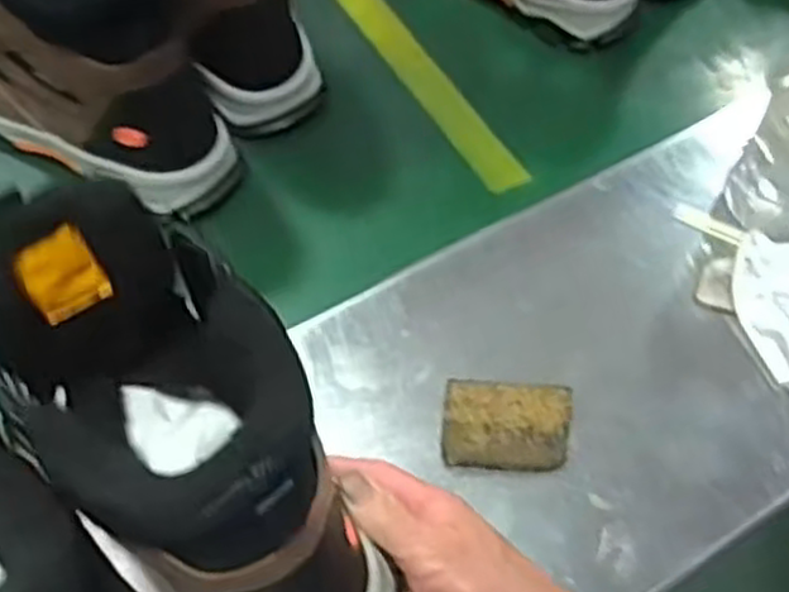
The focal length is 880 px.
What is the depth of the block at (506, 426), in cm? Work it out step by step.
Edge pixels: (440, 427), (571, 427)
Physical size: about 7.3 cm
Size in the image = 571 - 440 = 131 px
Distance = focal length * physical size / size in the image = 880 * 7.3 / 131 = 49.0 cm
